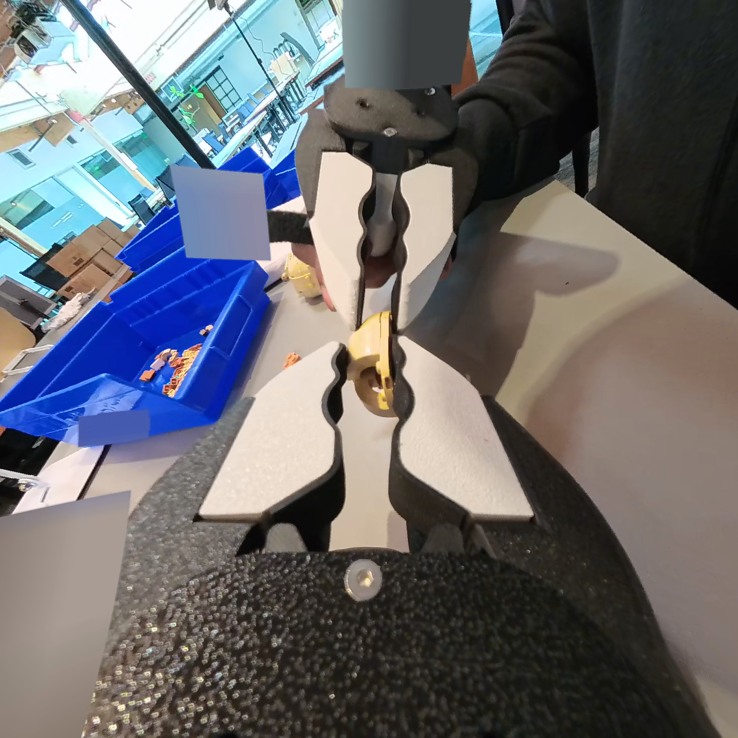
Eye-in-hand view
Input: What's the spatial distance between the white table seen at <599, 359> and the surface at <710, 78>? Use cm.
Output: Around 12.5 cm.
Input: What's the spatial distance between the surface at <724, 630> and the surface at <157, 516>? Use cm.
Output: Around 16.7 cm.
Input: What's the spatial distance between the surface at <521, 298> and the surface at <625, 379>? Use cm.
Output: Around 8.3 cm.
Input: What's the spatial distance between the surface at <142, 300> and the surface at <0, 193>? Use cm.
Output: Around 734.5 cm.
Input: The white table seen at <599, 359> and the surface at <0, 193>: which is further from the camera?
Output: The surface at <0, 193>.
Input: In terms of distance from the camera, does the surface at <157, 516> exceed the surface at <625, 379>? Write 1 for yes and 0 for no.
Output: 0
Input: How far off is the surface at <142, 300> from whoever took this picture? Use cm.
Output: Around 45.4 cm.
